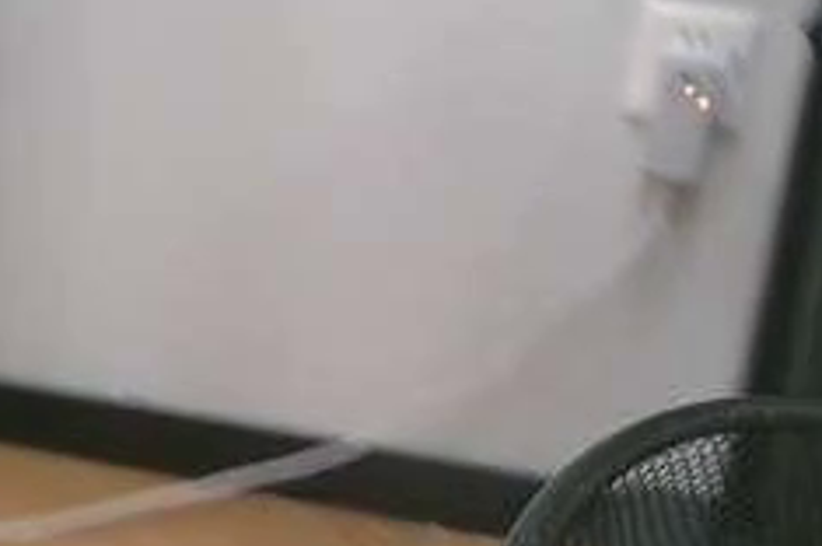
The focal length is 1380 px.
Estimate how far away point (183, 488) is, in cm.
114.4
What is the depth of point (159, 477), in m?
1.157
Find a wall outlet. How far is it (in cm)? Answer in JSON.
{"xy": [680, 33], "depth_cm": 97.8}
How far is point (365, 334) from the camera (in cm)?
110.4
